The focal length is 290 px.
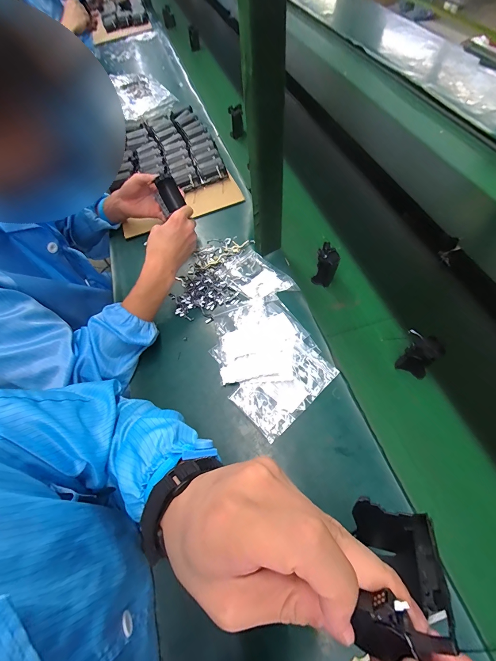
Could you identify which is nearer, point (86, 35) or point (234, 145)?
point (234, 145)

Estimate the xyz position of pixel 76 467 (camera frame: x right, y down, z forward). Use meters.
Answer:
(-0.171, 0.136, 0.289)

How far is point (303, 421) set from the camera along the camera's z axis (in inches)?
17.17

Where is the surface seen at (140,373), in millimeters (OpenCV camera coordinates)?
(-185, 73, 499)

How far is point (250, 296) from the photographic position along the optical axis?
0.546 metres

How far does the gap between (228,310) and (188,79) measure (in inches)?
35.34

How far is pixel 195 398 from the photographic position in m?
0.471

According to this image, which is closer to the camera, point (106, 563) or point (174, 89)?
point (106, 563)

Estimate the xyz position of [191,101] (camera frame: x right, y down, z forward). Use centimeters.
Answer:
(-17.5, -71.0, 89.9)

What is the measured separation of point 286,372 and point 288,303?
0.460 ft

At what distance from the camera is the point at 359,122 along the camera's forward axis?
0.928 meters

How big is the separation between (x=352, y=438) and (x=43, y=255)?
0.629 metres

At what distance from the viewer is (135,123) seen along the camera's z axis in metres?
0.831

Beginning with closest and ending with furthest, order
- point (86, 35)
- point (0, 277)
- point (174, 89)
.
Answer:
1. point (0, 277)
2. point (174, 89)
3. point (86, 35)

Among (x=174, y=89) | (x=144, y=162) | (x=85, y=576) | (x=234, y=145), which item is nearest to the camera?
(x=85, y=576)

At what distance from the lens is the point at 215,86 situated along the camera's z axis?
1.013 meters

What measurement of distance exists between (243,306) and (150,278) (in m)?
0.168

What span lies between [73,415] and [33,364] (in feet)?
0.569

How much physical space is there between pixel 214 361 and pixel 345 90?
3.392ft

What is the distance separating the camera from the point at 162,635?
33.6 centimetres

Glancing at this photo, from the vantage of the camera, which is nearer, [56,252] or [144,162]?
[56,252]

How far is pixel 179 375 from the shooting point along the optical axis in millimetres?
491

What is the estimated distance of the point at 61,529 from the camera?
24.7 cm
